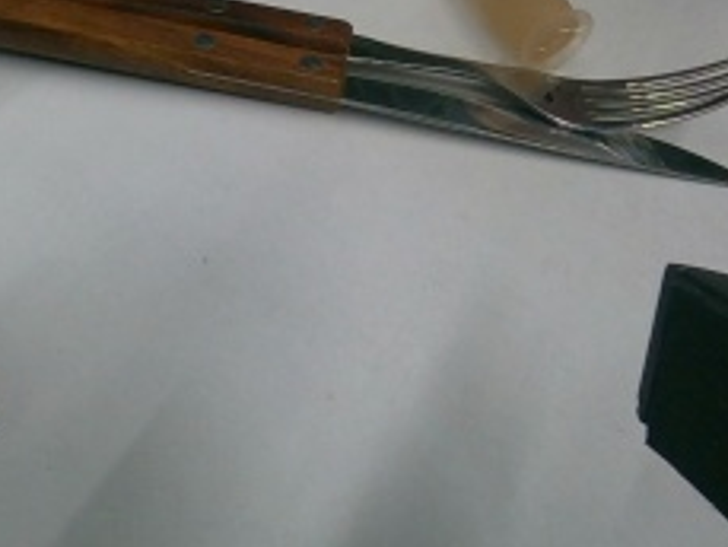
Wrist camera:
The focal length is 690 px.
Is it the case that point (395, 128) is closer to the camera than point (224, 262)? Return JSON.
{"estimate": false}
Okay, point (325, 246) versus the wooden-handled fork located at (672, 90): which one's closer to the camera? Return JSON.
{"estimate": "point (325, 246)"}
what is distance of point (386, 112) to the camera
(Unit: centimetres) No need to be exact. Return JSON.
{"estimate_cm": 18}
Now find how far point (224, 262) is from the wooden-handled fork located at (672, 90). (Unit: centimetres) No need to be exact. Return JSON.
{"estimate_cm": 14}
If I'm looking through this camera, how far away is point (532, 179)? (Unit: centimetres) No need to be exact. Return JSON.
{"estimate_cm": 18}
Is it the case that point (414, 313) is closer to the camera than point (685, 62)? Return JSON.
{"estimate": true}
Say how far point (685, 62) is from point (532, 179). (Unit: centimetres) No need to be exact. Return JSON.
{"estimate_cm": 8}
